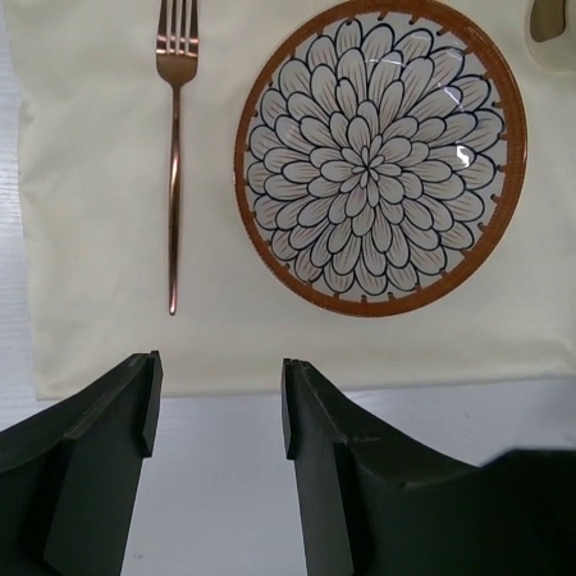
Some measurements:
Operator: Does the plate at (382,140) lie left or right of the jaws? Answer in JSON.
Robot: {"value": "right"}
Operator: Does the shiny copper fork lie left or right of the jaws? Answer in JSON.
Robot: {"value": "left"}
Operator: Does the cloth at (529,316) lie left or right of the jaws? Answer in JSON.
Robot: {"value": "right"}
Operator: How deep is the cloth relative to the fingertips, in the gripper's pointing direction in inches? Answer in JSON.
Robot: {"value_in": 7.2}
Operator: What is the depth value of the plate in inches? Answer in JSON.
Robot: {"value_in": 13.9}
